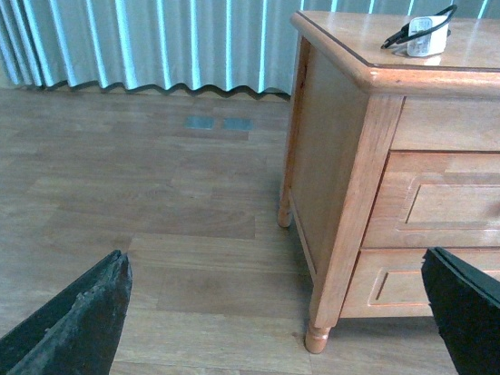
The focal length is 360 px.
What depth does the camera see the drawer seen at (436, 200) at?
Its depth is about 18.2 inches.
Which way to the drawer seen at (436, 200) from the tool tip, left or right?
Right, that's it.
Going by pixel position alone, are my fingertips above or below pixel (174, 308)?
In the picture, the fingertips are above pixel (174, 308).
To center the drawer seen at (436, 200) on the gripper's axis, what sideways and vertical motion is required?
Shift 9.7 inches right and 6.8 inches down.
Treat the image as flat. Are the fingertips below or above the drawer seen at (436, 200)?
In the image, the fingertips are below the drawer seen at (436, 200).
